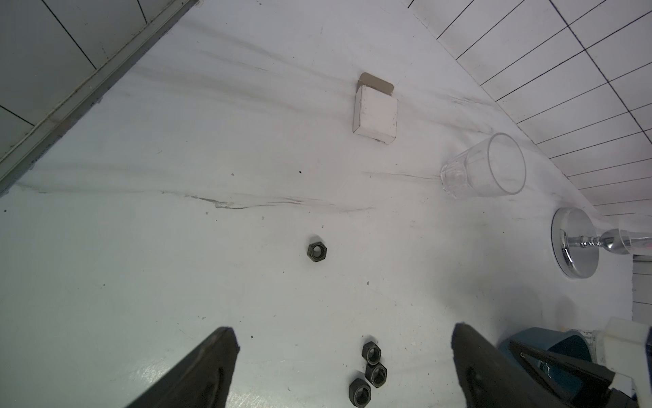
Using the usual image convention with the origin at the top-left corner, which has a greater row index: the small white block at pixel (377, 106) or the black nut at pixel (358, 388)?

the black nut

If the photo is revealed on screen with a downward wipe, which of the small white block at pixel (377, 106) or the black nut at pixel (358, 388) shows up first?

the small white block

